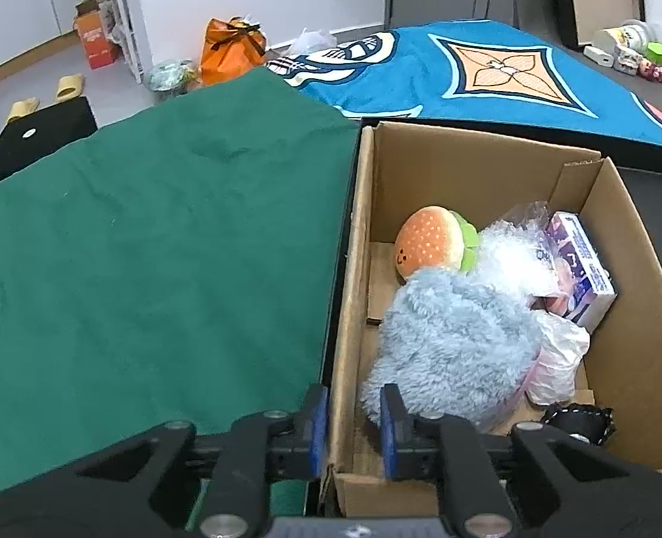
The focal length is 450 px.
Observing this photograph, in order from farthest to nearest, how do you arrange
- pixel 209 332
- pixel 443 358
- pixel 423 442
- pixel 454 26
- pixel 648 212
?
pixel 454 26 > pixel 648 212 > pixel 209 332 > pixel 443 358 > pixel 423 442

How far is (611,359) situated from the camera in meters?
0.214

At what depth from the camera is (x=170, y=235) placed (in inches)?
13.80

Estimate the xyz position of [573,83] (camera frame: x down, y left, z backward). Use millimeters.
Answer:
(-246, -310, -492)

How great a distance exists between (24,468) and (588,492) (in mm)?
311

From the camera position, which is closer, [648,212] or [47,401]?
[47,401]

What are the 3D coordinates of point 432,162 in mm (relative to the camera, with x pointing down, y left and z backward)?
(-65, -60, -263)

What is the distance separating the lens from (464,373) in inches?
6.98

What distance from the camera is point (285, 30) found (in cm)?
139.7

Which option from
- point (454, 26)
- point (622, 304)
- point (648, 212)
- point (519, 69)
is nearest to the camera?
point (622, 304)

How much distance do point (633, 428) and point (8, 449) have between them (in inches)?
14.99

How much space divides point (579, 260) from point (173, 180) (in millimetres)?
340

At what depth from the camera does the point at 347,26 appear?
1527 millimetres

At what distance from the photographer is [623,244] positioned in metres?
0.213

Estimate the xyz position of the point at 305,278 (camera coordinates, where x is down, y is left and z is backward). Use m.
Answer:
(0.007, 0.018, -0.315)

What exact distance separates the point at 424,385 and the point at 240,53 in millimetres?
1255

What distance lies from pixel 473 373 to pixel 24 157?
3.503 feet

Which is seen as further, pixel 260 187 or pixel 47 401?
pixel 260 187

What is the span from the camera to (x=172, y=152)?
426 mm

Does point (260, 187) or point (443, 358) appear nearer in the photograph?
point (443, 358)

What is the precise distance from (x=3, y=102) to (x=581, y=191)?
2.279m

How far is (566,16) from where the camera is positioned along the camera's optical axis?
644 millimetres

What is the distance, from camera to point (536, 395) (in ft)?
0.708
